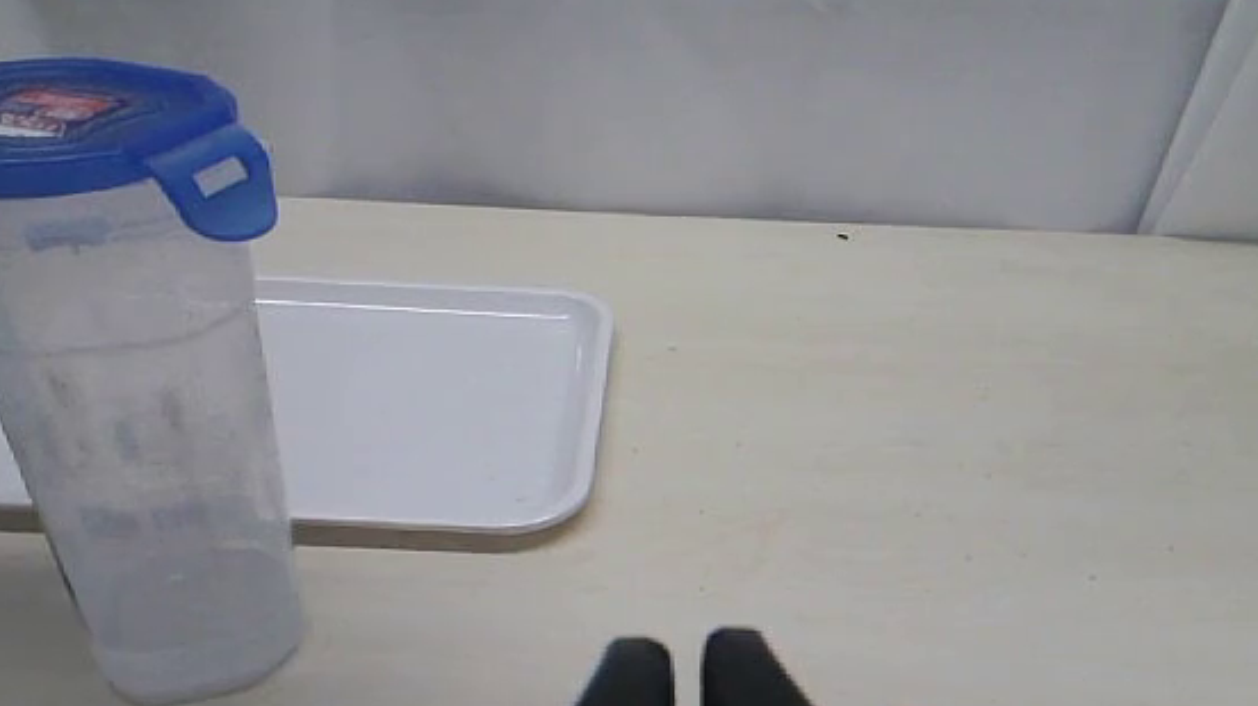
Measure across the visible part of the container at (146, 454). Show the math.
Real size: about 19.3 cm
Edge pixels: (88, 60), (123, 694)
Size in the image = sqrt((123 - 88)^2 + (694 - 60)^2) = 635 px
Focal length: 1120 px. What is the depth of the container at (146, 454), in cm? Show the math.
Distance = focal length * real size / size in the image = 1120 * 19.3 / 635 = 34.0 cm
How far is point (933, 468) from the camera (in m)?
0.503
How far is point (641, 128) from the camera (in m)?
0.708
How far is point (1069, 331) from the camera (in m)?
0.625
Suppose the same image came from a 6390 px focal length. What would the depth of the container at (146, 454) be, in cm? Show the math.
Distance = focal length * real size / size in the image = 6390 * 19.3 / 635 = 194.2 cm
